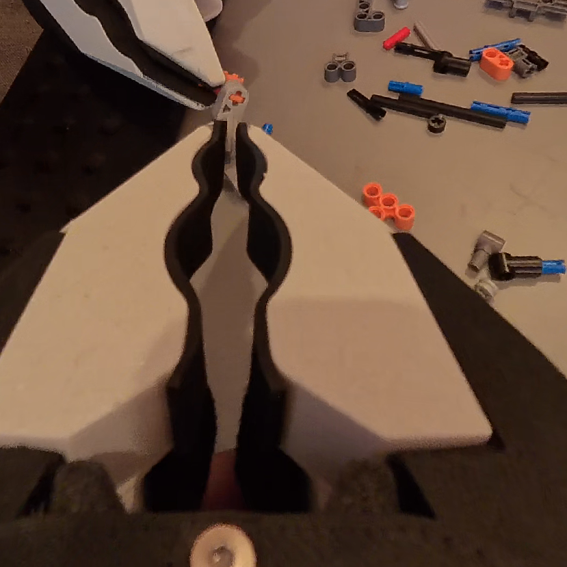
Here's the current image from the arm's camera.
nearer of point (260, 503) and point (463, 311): point (463, 311)
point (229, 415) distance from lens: 8 inches
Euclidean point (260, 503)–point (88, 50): 6 inches
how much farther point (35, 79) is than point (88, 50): 3 inches
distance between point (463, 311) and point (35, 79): 10 inches
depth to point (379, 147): 10 inches
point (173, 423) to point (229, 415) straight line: 5 inches
